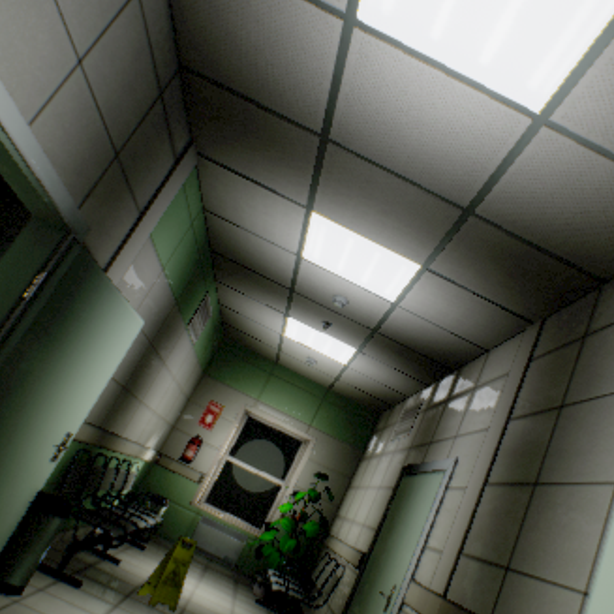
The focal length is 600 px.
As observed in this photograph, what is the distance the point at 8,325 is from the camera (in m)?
3.40

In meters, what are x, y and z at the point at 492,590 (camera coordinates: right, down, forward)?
(1.04, 1.56, 3.22)

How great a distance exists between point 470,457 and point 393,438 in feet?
11.5

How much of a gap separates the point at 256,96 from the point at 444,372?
408 centimetres

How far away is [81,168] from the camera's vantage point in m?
3.34

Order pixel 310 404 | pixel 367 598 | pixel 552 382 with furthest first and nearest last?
pixel 310 404, pixel 367 598, pixel 552 382

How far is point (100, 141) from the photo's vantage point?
3384mm

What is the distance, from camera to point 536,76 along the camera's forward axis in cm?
252

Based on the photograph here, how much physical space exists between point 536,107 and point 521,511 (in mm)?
2199

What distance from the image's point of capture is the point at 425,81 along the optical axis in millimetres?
2875

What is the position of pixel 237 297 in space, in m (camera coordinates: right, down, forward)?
(-0.85, -0.12, 7.85)

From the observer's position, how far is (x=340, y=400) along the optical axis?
10310 mm

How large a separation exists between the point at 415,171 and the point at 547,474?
6.25 feet

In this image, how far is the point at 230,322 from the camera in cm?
925

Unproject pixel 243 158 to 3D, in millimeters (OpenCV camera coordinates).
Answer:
(-440, -1080, 4460)

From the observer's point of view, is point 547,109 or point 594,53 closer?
point 594,53

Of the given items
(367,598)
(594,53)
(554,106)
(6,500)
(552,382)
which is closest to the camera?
(594,53)

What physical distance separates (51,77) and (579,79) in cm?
226

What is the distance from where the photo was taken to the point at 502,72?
259cm

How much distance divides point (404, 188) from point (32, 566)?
3605mm

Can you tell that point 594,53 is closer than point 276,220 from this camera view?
Yes

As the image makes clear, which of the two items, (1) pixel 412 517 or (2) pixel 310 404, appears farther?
(2) pixel 310 404

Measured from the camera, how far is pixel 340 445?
10090 millimetres
